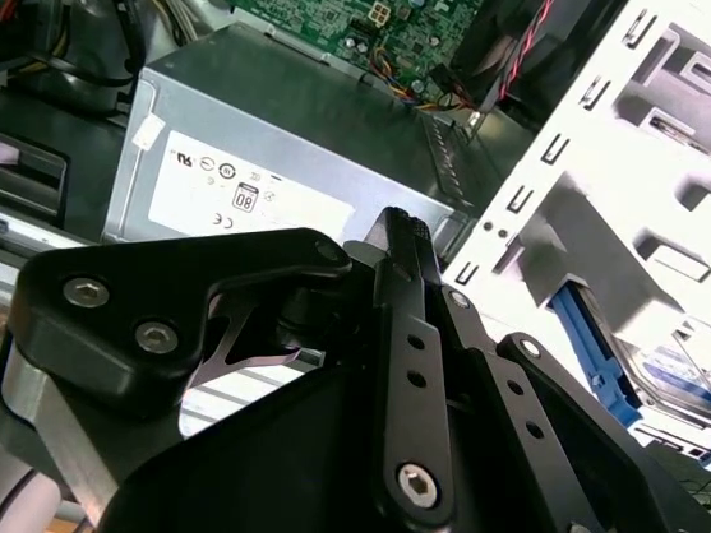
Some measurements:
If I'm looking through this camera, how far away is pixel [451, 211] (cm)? 20.9 cm
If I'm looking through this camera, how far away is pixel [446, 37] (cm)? 30.2 cm
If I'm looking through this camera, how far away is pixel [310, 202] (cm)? 20.9 cm
